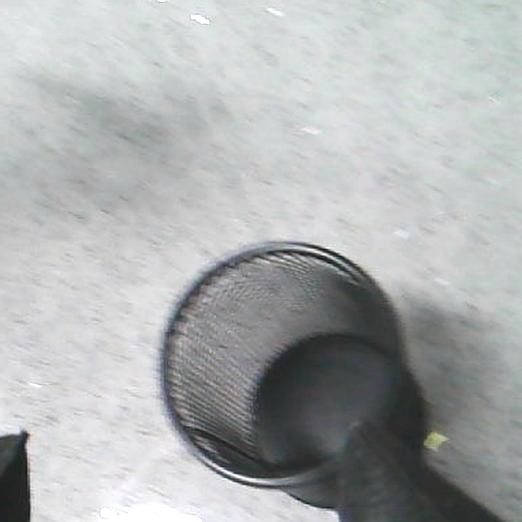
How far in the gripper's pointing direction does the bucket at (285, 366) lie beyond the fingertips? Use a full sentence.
Measured along the approach axis, the fingertips are short of the bucket at (285, 366) by 7.6 inches.
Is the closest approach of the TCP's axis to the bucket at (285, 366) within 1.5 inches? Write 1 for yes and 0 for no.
0
